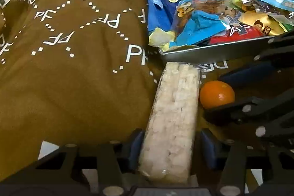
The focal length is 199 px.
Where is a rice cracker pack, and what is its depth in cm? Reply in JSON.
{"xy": [170, 121], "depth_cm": 14.2}
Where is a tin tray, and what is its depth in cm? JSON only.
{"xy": [197, 55], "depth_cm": 20.7}
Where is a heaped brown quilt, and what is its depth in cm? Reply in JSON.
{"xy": [49, 60], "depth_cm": 17.1}
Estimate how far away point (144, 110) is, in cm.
18.0
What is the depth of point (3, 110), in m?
0.122
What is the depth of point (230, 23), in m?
0.206
